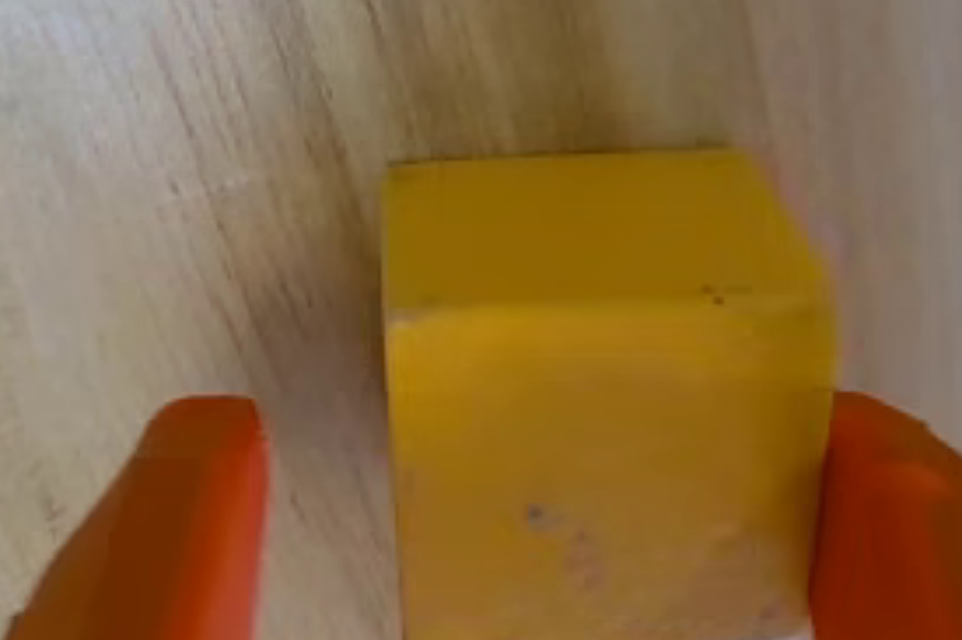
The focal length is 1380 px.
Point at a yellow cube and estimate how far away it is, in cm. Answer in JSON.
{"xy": [606, 320], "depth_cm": 11.9}
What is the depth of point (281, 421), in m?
0.166
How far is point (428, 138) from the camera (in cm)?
15.1
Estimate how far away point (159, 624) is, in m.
0.106
